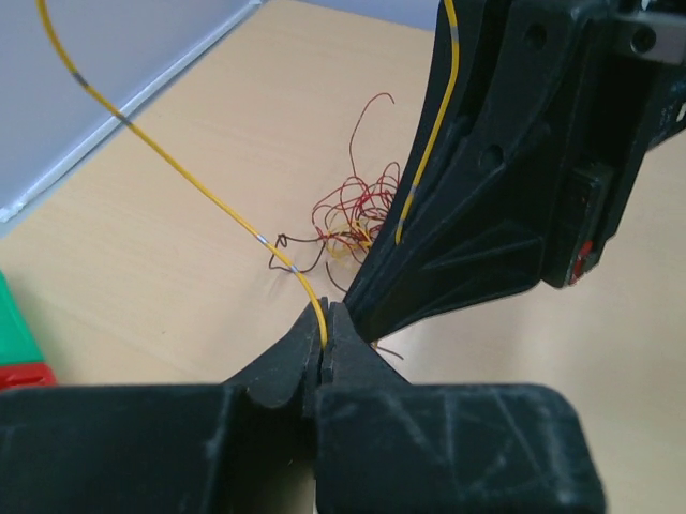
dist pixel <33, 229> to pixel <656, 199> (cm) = 66.4
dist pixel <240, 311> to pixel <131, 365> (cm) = 10.0
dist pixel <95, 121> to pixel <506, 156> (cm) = 55.5
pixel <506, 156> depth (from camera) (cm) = 12.6
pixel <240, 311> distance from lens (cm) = 38.0
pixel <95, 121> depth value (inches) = 20.5
